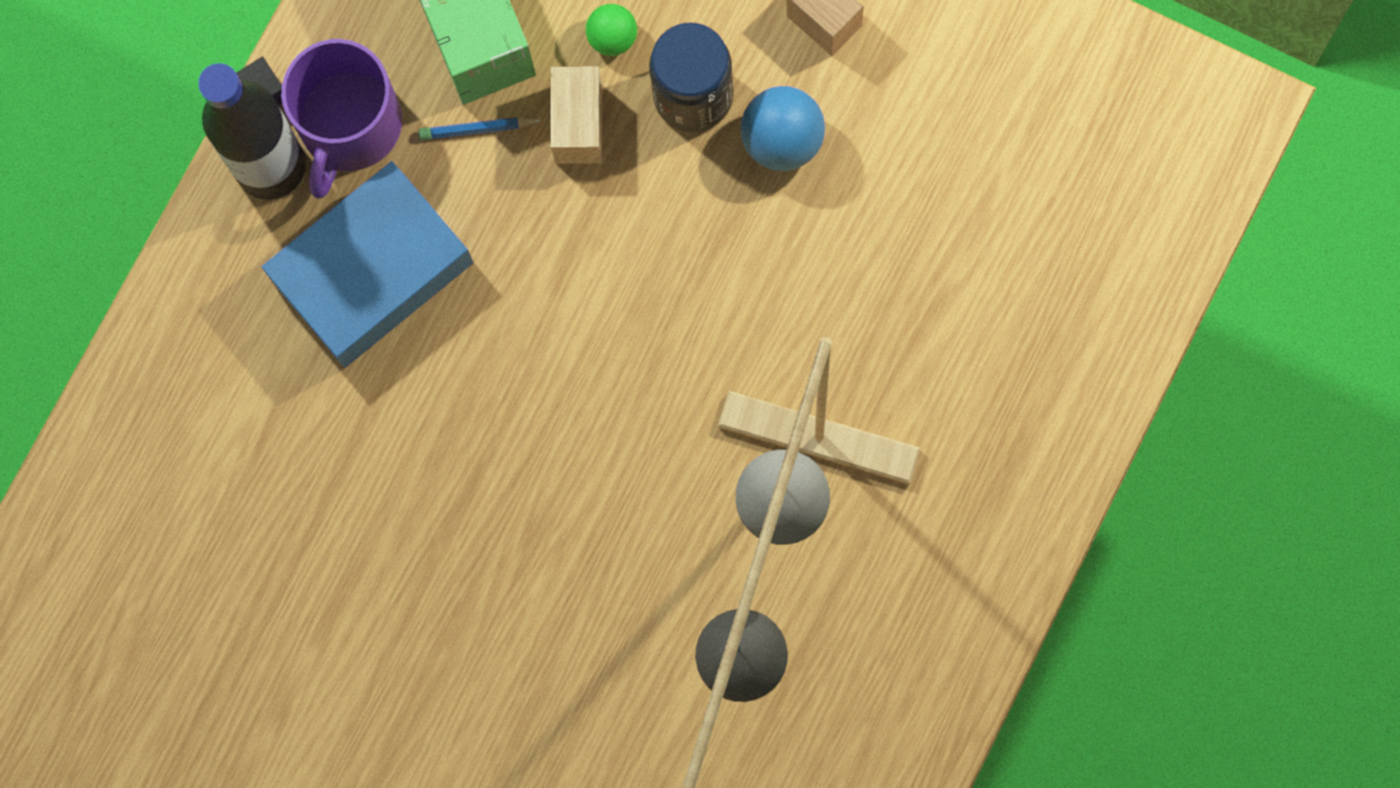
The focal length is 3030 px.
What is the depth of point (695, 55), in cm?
238.7
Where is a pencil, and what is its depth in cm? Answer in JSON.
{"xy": [474, 127], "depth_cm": 247.6}
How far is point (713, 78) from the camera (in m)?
2.383
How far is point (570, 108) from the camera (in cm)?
243.4
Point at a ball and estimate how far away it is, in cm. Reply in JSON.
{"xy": [611, 29], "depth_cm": 245.5}
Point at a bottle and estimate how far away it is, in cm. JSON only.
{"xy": [250, 134], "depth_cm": 232.5}
